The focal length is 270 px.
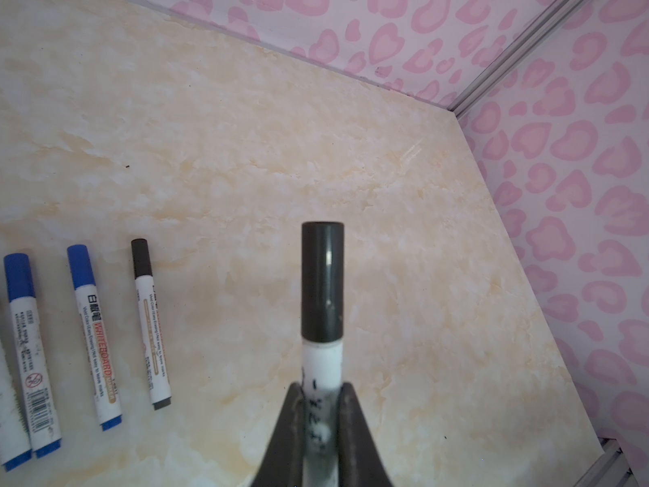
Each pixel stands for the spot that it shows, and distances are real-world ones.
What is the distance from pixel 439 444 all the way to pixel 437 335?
0.402 feet

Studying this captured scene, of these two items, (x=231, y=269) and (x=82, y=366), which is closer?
(x=82, y=366)

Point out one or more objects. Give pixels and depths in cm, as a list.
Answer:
- black-capped marker (322, 295): 8.3 cm
- desk (277, 147): 38.3 cm

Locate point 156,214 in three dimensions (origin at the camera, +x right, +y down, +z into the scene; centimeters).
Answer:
(-17.1, -2.8, 27.5)

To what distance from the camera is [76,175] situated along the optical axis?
0.832 ft

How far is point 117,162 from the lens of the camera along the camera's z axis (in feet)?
0.905

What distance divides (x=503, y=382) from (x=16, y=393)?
55.1 cm

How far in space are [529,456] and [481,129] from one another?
641mm

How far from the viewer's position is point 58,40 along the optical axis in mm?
294

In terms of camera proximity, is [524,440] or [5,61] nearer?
[5,61]

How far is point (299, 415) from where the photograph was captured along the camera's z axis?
76 mm

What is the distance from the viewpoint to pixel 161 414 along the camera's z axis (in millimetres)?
220

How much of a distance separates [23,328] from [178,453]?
0.143 m

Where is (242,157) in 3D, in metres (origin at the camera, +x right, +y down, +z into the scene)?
(-0.106, -0.103, 0.350)

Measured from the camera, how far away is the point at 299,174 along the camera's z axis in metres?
0.384

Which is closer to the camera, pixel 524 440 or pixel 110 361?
pixel 110 361

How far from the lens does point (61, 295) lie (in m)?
0.218

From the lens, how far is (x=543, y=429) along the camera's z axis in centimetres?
42.6
